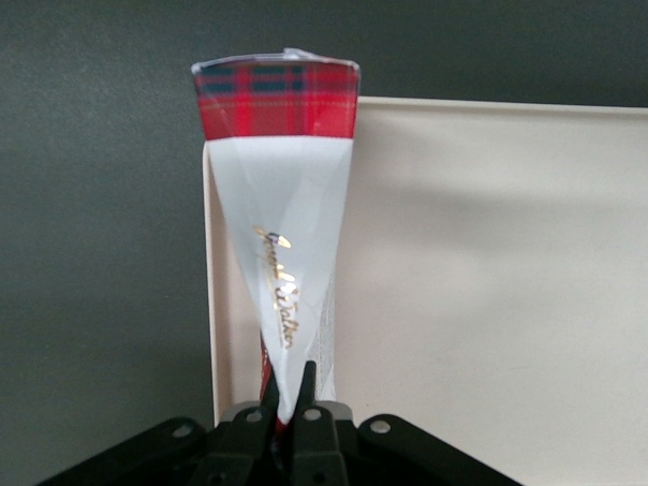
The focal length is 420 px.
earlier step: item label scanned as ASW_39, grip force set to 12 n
(1) Depth estimate for the surface at [589, 397], please. Tell me briefly.
Solution: Roughly 28.2 cm.
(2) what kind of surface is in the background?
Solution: a plain dark grey surface
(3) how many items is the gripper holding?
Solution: it's holding one item.
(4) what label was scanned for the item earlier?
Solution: ASW_39
(5) Is the spot @ [278, 188] farther from the camera than the tray @ [488, 296], or is it the other way around? Tell me briefly.
Solution: The tray is more distant.
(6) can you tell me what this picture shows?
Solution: a black gripper is holding a white packet with a red tartan end and gold script lettering, with a shallow cream tray on a dark surface behind it.
(7) Determine the distance from the tray @ [488, 296] to the surface at [354, 75]. Tell me briefly.
Solution: About 18.3 cm.
